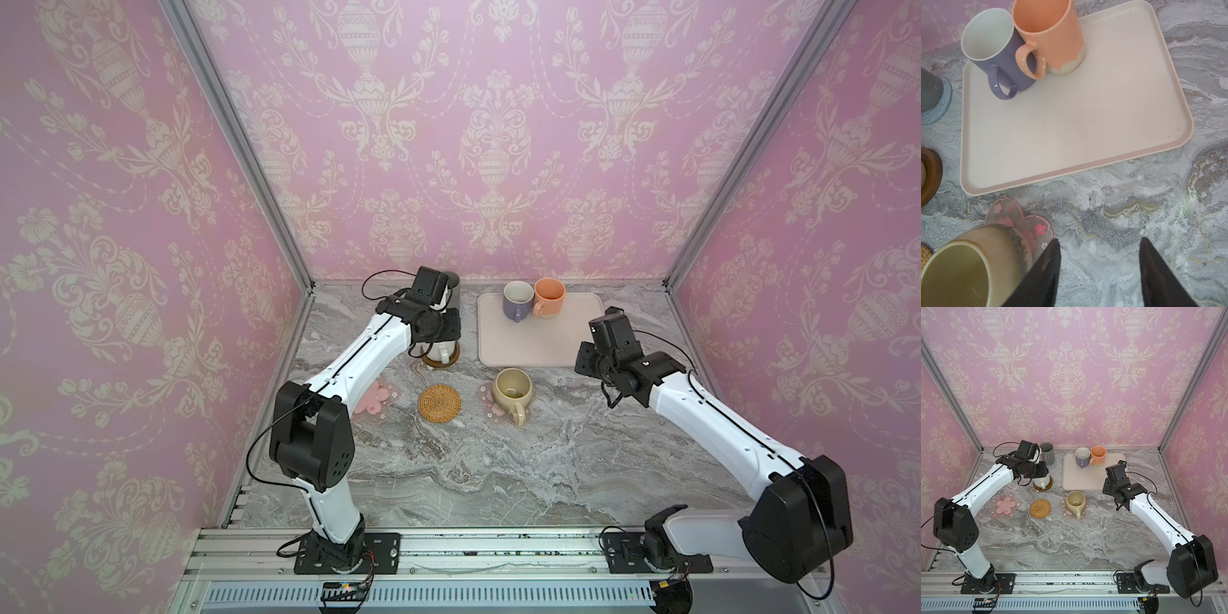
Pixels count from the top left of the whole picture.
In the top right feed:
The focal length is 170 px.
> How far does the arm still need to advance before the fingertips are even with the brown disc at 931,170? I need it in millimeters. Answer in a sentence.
The axial distance from the jaws to the brown disc at 931,170 is 200 mm.
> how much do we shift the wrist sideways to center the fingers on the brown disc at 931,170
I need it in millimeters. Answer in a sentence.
Measured left/right from the fingertips, the brown disc at 931,170 sits 294 mm to the left.
